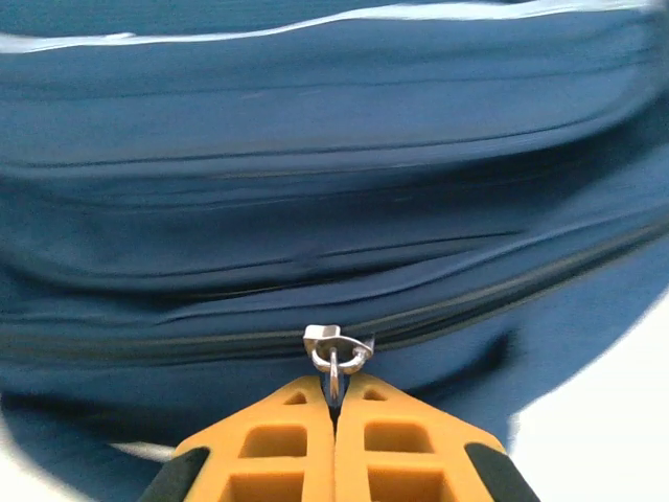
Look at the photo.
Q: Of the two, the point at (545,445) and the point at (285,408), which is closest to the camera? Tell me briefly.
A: It looks like the point at (285,408) is nearer.
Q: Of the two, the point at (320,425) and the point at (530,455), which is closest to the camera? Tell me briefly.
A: It looks like the point at (320,425) is nearer.
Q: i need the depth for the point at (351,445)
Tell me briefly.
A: Depth: 6.4 cm.
